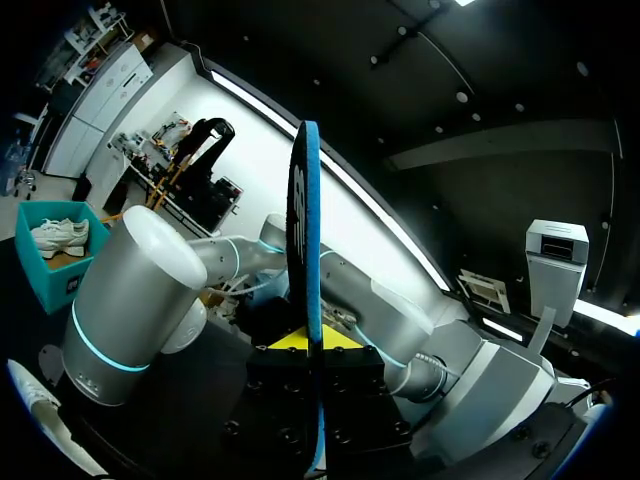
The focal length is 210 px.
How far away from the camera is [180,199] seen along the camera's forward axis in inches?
87.01

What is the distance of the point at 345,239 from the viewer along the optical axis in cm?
341.3

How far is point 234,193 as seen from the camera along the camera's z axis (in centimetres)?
255.9

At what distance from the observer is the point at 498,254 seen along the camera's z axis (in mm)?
2673

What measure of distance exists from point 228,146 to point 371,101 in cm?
210.7

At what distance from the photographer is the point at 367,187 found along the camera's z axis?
9.938 feet

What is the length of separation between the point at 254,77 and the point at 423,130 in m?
2.44

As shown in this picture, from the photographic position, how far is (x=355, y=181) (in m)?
2.95

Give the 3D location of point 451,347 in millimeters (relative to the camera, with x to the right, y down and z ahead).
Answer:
(340, 262, 416)

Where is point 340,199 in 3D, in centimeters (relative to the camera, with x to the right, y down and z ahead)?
(35.2, -72.6, 331.3)

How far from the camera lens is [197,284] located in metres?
0.14

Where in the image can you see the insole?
(305, 259)

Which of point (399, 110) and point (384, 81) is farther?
point (399, 110)

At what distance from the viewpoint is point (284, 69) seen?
234.4 cm

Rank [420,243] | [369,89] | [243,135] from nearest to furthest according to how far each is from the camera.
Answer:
[369,89] → [243,135] → [420,243]

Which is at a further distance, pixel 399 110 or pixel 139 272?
pixel 399 110

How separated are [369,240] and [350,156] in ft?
4.76

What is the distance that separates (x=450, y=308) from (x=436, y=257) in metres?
1.67
